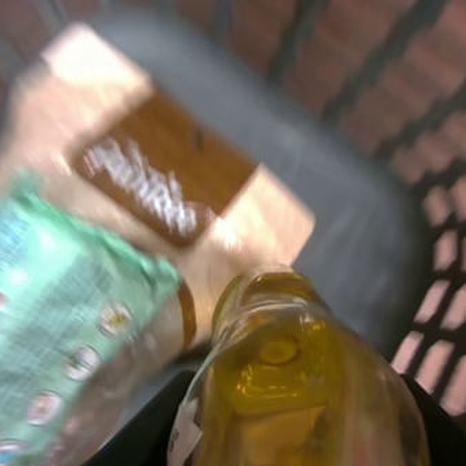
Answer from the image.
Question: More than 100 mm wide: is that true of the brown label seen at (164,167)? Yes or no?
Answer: no

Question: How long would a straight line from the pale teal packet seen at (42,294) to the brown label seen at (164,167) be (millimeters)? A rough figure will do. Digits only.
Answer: 76

